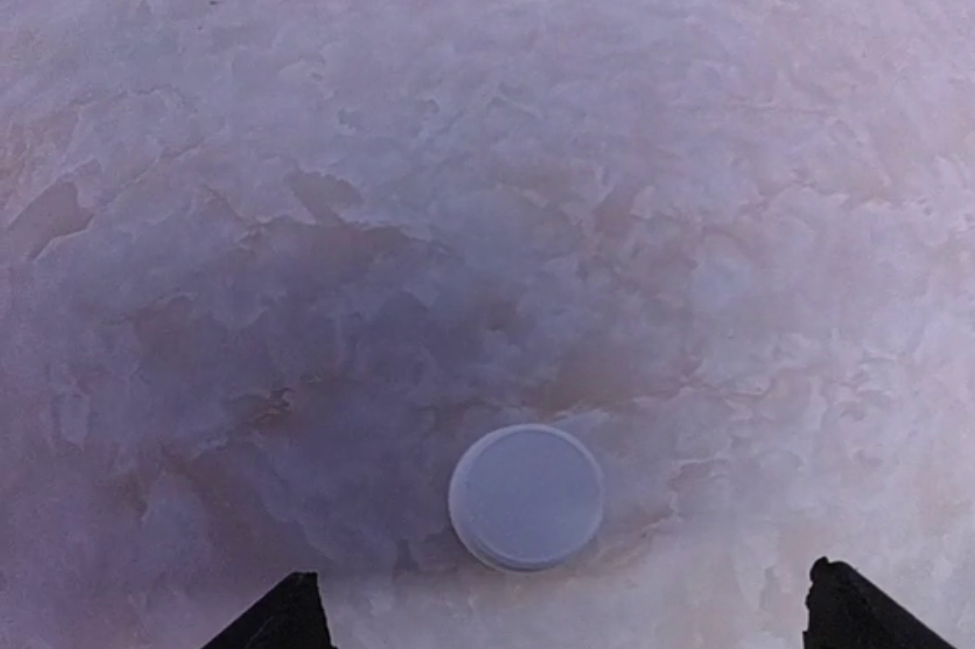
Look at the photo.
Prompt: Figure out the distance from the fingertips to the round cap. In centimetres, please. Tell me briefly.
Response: The gap is 2.7 centimetres.

